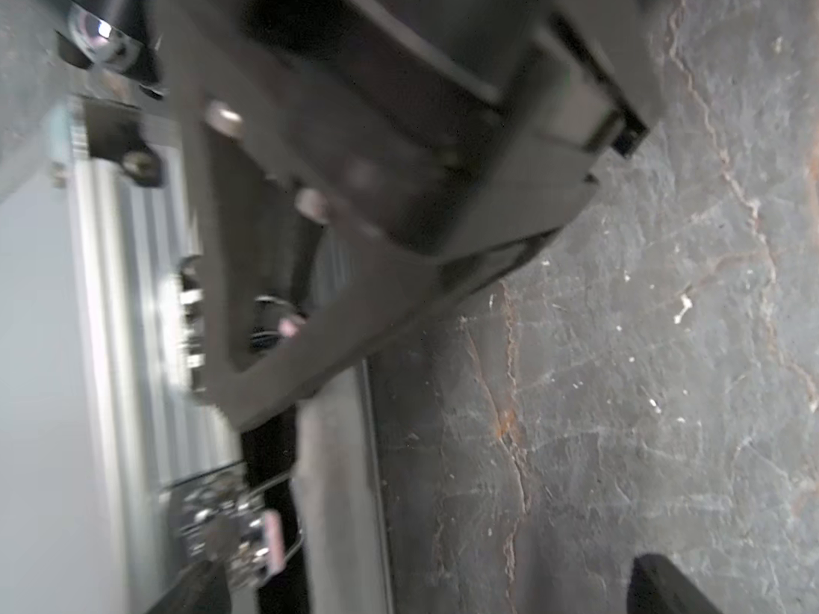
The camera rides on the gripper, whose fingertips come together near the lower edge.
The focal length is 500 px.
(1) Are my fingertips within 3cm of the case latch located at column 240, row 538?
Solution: nope
